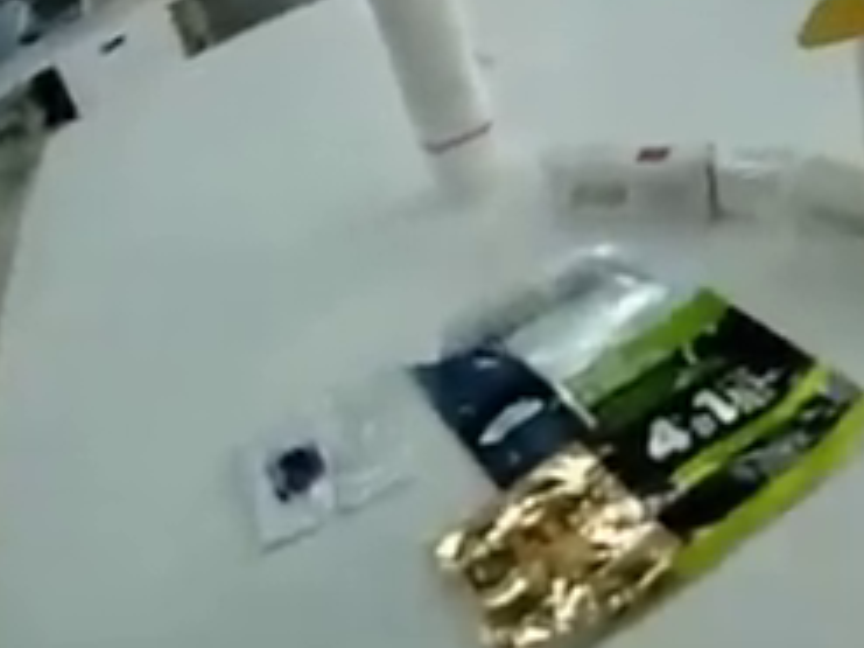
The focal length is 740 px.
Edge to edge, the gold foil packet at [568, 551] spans 0.062 m.
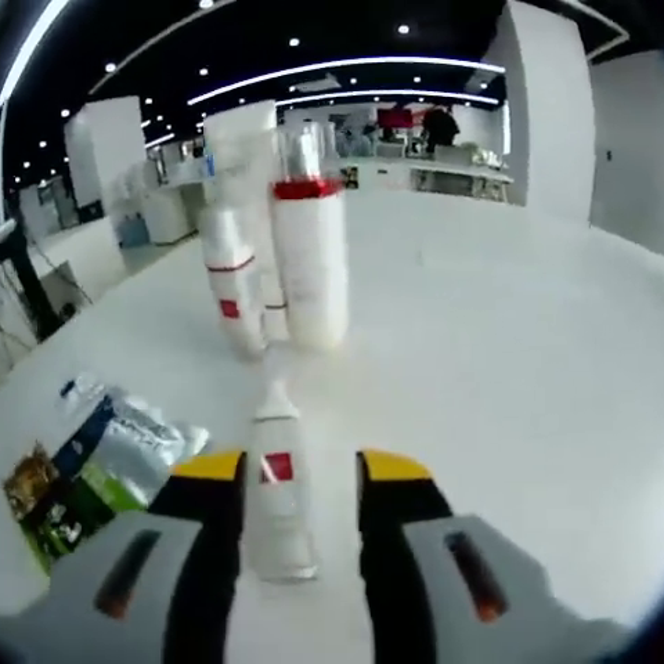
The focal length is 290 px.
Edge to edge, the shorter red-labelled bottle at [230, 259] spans 0.033 m.
